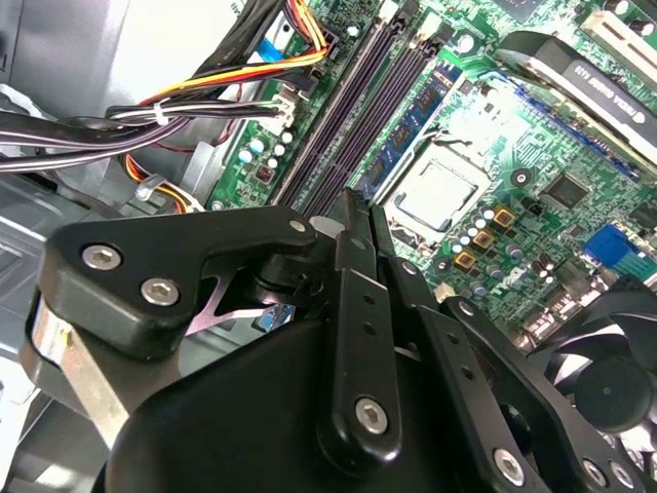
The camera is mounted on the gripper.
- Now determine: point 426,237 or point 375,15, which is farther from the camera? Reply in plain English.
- Point 426,237 is further away.
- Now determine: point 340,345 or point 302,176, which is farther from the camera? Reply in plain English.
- Point 302,176 is further away.
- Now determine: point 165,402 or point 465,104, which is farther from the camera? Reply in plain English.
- Point 465,104 is further away.
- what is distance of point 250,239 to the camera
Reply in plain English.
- The depth is 0.101m.
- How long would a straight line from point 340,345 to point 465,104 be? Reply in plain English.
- I get 0.192m.
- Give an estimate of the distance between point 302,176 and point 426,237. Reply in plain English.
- Straight line: 0.089m.
